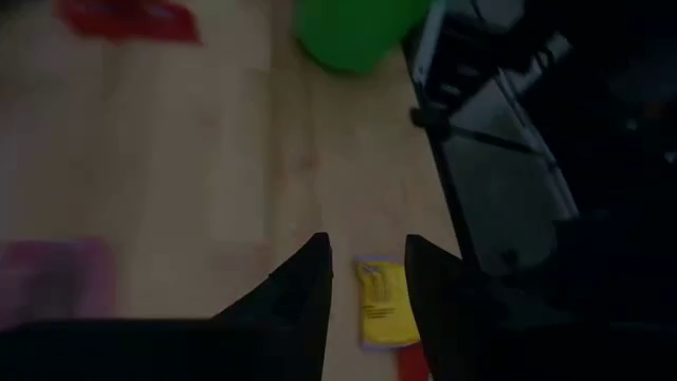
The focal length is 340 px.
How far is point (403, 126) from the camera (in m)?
0.408
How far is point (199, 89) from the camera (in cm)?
31.2
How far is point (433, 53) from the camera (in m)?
0.463
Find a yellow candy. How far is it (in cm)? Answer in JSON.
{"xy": [378, 304], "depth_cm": 26.5}
